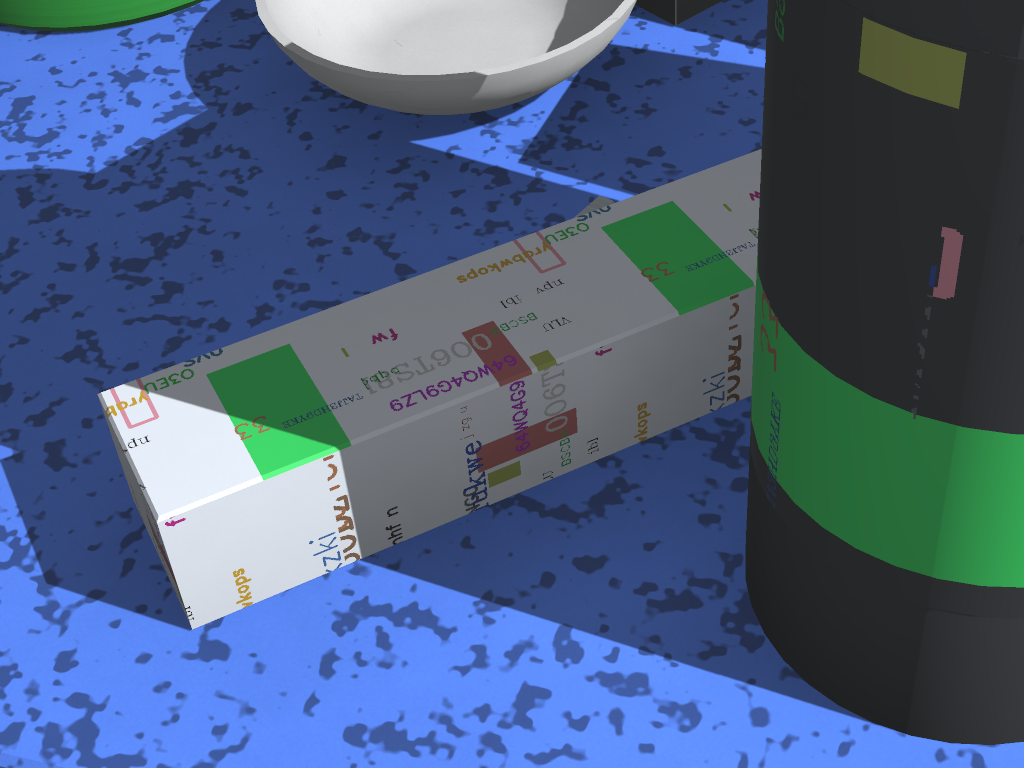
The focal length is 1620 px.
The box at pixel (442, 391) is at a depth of 35 centimeters.
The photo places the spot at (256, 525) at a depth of 34 centimeters.
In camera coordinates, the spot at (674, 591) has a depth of 35 centimeters.
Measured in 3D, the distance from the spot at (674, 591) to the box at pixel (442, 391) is 7 centimeters.
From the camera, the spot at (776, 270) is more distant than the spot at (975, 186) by 5 centimeters.
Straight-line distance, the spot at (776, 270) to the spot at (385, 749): 13 centimeters.
